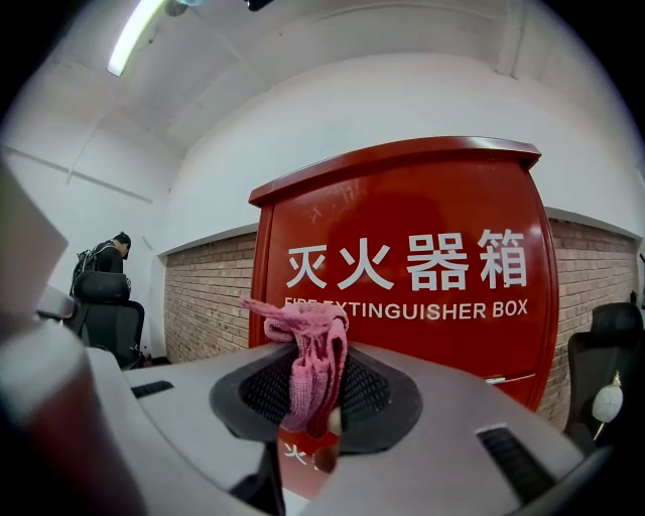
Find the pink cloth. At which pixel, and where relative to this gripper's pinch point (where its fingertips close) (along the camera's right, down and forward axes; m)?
[308, 347], offset (0.000, 0.000, -0.015)

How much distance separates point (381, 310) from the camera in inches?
4.46

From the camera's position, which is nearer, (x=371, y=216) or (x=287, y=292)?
(x=371, y=216)

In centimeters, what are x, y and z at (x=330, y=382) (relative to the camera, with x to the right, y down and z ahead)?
(0.7, 7.9, 8.7)

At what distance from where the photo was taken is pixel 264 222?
0.195m

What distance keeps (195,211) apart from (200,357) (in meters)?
1.222

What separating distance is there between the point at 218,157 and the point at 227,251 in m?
0.911

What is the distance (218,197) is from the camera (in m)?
0.888

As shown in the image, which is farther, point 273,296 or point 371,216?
point 273,296

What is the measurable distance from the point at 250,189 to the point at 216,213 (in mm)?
322

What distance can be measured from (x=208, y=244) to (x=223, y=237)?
35.5cm

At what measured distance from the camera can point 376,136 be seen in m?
0.529

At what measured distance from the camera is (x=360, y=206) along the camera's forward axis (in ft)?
0.434

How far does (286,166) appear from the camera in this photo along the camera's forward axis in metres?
0.681

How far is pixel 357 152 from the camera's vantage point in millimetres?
133

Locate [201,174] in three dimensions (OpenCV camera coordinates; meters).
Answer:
(-1.155, -0.875, 1.130)

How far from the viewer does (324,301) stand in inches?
5.39

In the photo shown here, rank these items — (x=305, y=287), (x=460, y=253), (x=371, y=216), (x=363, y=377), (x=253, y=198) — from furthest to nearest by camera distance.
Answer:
(x=253, y=198) > (x=305, y=287) > (x=371, y=216) > (x=460, y=253) > (x=363, y=377)
